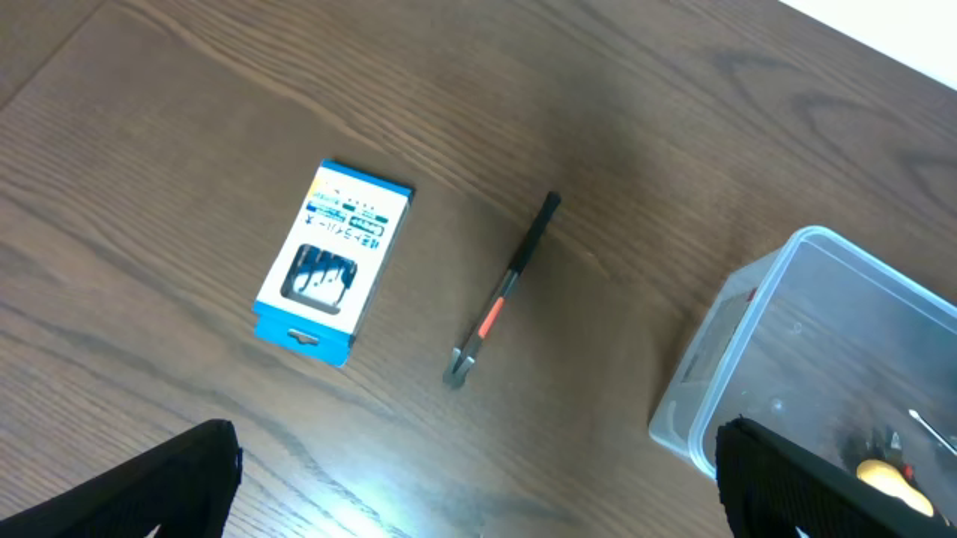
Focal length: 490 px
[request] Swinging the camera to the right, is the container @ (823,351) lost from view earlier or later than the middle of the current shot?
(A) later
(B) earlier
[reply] (A)
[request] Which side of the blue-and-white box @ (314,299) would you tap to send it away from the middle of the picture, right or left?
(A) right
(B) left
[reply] (A)
